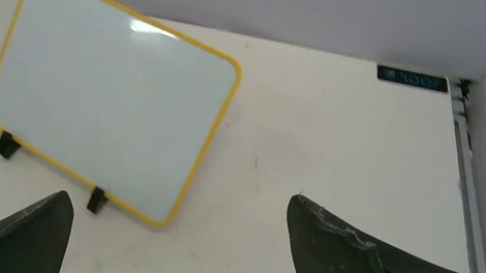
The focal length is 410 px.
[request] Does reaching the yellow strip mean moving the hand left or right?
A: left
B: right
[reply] A: left
